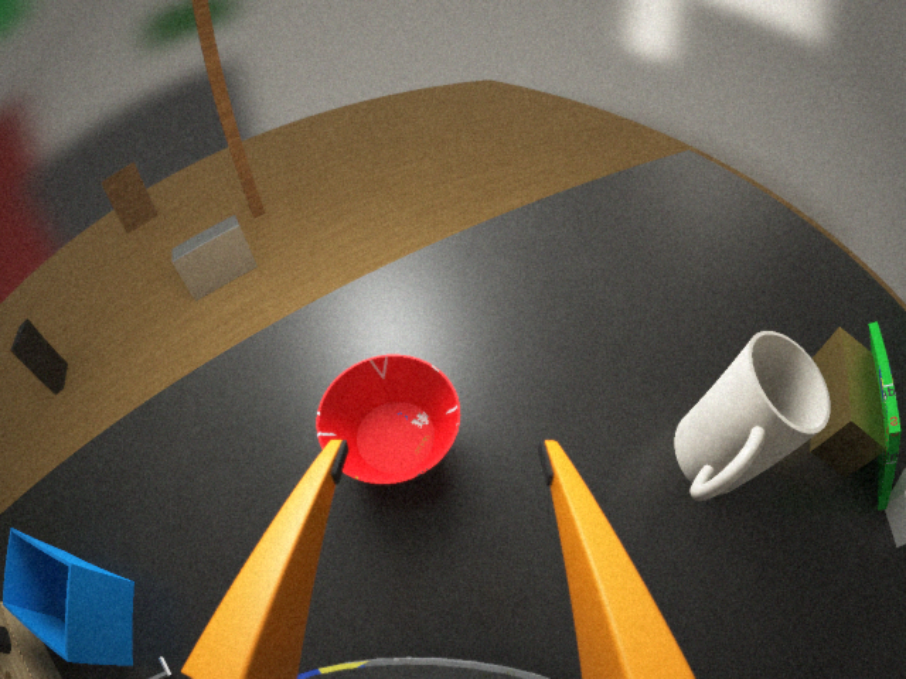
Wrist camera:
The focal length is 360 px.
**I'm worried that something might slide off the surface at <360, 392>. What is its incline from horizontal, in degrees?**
63°.

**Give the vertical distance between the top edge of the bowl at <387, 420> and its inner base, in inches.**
1.3 inches.

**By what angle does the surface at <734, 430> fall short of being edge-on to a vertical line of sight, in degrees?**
0°.

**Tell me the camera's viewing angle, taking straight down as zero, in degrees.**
40°.

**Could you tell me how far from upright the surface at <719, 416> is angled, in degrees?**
0°.

